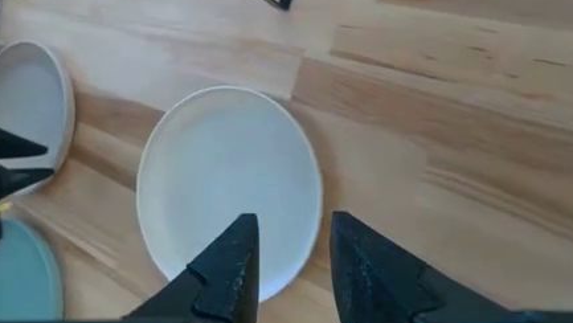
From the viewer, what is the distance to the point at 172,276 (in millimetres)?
386

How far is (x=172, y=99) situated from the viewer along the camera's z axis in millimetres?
415

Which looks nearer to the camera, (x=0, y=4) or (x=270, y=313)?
(x=270, y=313)

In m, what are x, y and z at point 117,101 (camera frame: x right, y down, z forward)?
(-0.183, -0.065, 0.448)

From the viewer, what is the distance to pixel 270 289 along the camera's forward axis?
0.347 metres

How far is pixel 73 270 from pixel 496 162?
0.437 m

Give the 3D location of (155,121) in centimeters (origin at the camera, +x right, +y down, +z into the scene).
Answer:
(-13.3, -4.1, 42.3)

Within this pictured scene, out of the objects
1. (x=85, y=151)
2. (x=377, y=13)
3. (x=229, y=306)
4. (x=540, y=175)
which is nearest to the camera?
(x=229, y=306)

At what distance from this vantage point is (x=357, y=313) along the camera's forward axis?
84 mm

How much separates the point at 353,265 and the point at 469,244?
24.5 centimetres

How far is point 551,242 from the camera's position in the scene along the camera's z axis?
282 mm

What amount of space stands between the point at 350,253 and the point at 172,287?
0.037 meters

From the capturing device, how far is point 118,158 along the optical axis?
1.456ft

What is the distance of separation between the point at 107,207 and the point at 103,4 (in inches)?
8.91

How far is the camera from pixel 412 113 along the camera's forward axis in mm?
320

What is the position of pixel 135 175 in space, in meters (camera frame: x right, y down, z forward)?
(-0.157, 0.014, 0.432)

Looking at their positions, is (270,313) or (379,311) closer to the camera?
(379,311)

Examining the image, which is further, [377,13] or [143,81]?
[143,81]

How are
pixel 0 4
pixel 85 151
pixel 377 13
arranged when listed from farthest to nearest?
pixel 0 4 > pixel 85 151 > pixel 377 13

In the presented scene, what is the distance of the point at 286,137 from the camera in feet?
1.157

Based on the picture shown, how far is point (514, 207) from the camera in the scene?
29.1 cm

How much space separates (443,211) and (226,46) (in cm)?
23.0
